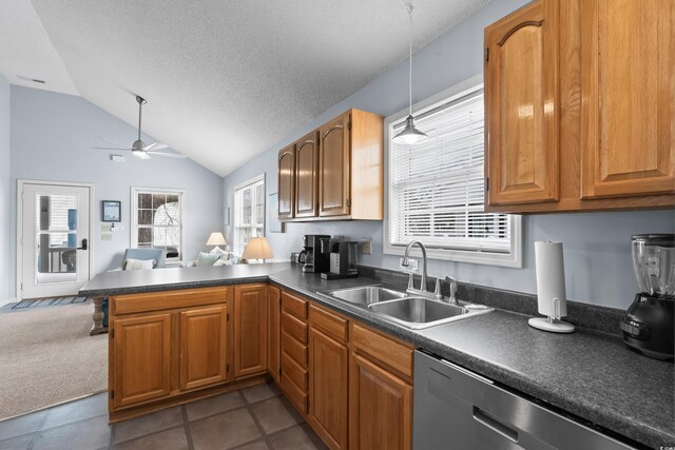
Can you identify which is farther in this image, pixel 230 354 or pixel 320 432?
pixel 230 354

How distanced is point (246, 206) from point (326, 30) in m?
4.11

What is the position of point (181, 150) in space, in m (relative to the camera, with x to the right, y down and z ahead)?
(-3.15, -1.52, 6.39)

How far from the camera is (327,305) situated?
5.80 ft

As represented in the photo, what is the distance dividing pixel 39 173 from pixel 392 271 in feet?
21.7

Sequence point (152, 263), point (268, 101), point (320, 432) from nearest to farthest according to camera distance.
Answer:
point (320, 432)
point (268, 101)
point (152, 263)

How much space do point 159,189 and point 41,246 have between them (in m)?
2.13

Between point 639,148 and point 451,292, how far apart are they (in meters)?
1.02

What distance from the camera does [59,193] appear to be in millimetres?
5691

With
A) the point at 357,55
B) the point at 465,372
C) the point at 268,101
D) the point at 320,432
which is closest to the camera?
the point at 465,372

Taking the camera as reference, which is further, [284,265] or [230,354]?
[284,265]

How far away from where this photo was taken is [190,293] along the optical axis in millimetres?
2307

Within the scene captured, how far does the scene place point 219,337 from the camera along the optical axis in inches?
95.5

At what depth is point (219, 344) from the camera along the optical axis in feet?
7.98

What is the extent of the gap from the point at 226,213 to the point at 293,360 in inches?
205

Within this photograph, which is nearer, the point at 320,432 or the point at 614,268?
the point at 614,268

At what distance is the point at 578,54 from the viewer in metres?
1.04

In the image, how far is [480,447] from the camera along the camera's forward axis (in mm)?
972

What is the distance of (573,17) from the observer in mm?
1064

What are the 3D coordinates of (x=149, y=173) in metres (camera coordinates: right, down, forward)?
(-3.84, -1.05, 6.44)

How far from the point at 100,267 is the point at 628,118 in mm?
7440

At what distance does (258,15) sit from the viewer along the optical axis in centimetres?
221

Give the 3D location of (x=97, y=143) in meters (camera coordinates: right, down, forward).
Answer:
(-4.56, -1.54, 6.00)
